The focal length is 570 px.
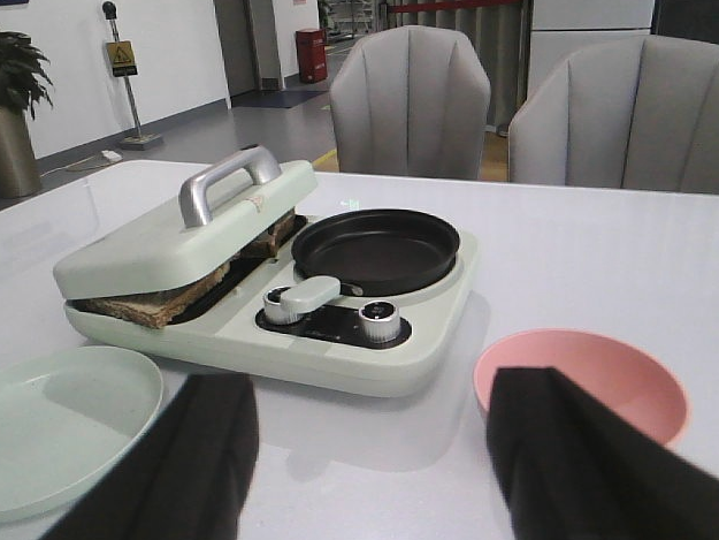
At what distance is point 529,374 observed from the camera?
10.5cm

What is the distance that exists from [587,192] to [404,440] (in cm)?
57.5

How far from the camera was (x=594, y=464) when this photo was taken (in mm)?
81

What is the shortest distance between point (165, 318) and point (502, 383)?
410 mm

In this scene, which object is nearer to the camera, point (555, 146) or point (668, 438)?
point (668, 438)

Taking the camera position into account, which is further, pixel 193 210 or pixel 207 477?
pixel 193 210

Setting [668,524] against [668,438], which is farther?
[668,438]

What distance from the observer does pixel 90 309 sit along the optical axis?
50.8 cm

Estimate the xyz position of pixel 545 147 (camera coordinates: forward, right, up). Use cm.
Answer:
(125.1, 41.1, 26.9)

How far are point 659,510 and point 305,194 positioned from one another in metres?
0.556

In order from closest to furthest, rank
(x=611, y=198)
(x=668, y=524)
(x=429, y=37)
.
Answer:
(x=668, y=524)
(x=611, y=198)
(x=429, y=37)

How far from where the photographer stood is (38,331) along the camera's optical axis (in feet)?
1.944

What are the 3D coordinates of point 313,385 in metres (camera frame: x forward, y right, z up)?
(0.452, -0.037, -0.091)

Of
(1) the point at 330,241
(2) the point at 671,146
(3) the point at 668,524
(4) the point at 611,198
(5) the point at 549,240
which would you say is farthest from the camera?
(2) the point at 671,146

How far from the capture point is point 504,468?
10.0 cm

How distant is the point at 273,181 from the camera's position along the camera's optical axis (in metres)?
0.563

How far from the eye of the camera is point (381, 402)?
0.458 m

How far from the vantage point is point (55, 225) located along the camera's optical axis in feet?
2.834

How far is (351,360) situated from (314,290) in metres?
0.061

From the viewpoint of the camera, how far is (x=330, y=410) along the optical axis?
45.5 centimetres

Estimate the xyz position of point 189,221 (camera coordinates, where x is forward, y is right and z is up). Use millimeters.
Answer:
(476, -143, 41)

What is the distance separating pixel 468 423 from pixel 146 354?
0.287 meters

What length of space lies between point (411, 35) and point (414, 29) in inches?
1.04
